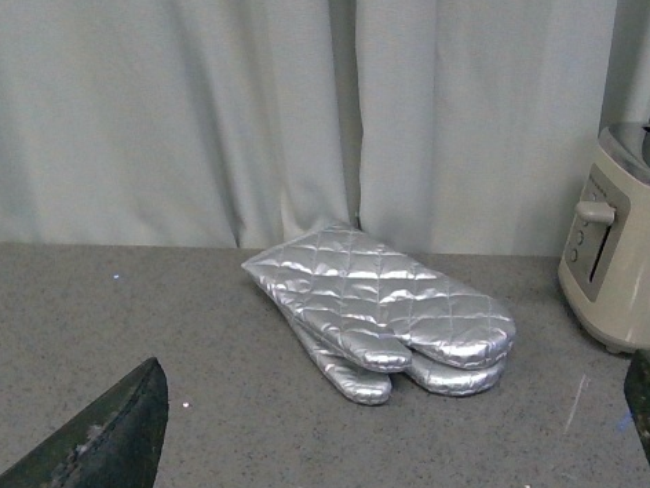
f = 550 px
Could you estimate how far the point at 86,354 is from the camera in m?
0.52
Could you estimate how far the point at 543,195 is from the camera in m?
0.63
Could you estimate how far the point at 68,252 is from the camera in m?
0.68
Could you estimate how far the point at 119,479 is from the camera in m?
0.08
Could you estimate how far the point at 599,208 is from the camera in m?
0.48
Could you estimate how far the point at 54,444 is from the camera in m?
0.07
